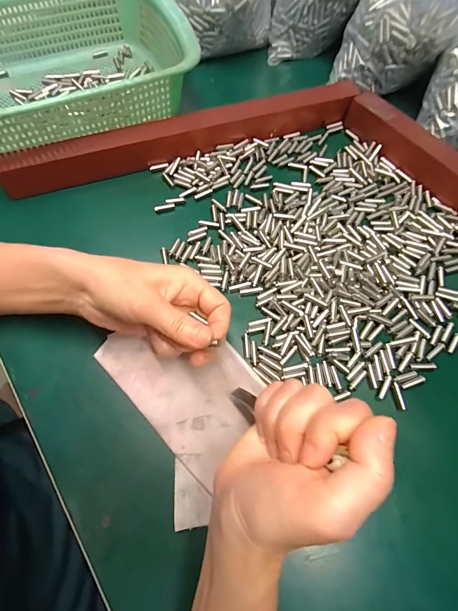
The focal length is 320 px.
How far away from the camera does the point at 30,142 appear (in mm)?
308

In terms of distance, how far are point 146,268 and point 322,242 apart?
17.7 centimetres

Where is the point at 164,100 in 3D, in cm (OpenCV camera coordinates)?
(-7.1, -22.3, 34.1)

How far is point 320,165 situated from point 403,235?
11.9cm

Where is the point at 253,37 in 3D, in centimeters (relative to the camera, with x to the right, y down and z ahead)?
(3.1, -35.9, 42.2)

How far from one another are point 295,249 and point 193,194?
124 millimetres

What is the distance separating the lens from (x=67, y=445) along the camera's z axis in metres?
0.242

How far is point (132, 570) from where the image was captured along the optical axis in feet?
0.717

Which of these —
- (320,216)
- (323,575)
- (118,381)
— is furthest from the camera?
(323,575)

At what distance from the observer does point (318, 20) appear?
0.396 m

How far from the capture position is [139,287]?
8.36 inches

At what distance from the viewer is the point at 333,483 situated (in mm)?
140

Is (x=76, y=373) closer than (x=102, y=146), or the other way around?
(x=76, y=373)

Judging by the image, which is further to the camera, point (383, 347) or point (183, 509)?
point (383, 347)

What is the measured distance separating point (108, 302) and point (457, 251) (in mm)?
327

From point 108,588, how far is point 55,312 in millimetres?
192

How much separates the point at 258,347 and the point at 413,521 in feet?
1.067

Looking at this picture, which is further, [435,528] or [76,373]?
[435,528]

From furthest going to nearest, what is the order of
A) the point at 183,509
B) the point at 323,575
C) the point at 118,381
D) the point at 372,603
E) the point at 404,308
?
the point at 323,575 → the point at 372,603 → the point at 404,308 → the point at 118,381 → the point at 183,509

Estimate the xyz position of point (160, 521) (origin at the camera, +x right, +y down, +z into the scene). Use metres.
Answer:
(-0.048, 0.151, 0.226)

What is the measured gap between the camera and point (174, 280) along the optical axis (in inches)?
9.02

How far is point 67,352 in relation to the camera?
0.882ft

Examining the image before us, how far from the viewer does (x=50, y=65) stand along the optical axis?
0.402 meters
